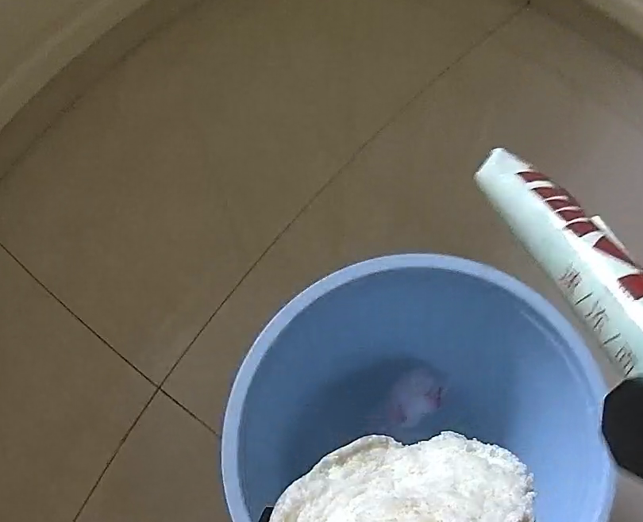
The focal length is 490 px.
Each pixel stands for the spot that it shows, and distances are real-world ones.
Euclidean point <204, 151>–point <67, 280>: 27.2 centimetres
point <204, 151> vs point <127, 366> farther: point <204, 151>
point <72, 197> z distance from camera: 72.7 centimetres
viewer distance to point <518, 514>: 8.6 centimetres
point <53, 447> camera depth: 56.7 centimetres
